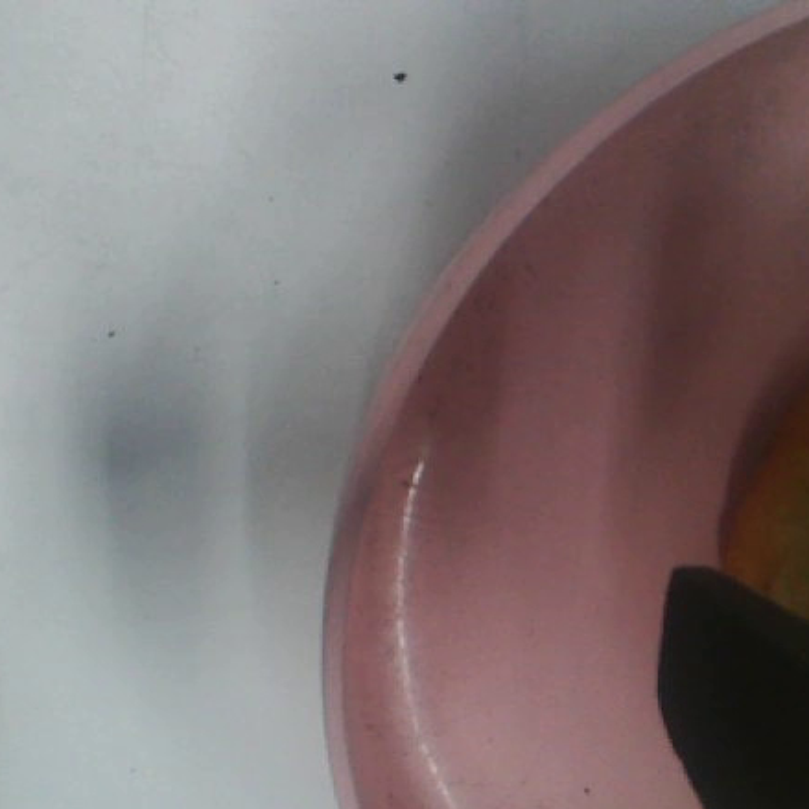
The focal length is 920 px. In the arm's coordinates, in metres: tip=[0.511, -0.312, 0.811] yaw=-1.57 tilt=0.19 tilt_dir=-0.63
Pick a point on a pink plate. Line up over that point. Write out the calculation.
Pink plate: at (562, 478)
Going straight down, the gripper lands at: (272, 533)
Gap right in the image ≈ 0.051 m
Gap up in the image ≈ 0.010 m
Image right, in the arm's axes = (cos(yaw), sin(yaw)) = (cos(-1.57), sin(-1.57)) = (0.001, -1.000)
Image up, in the arm's axes = (-sin(yaw), cos(yaw)) = (1.000, 0.001)
Move = gap right · image right + gap up · image up = 0.051 · (0.001, -1.000) + 0.010 · (1.000, 0.001) = (0.010, -0.051) m
New position = tip + move = (0.511, -0.312) + (0.010, -0.051) = (0.521, -0.363) m
Length of the move = √(0.010² + (-0.051)²) = 0.052 m
Lined up to begin with (within 0.02 m)? 0.052 ≥ 0.02, so no
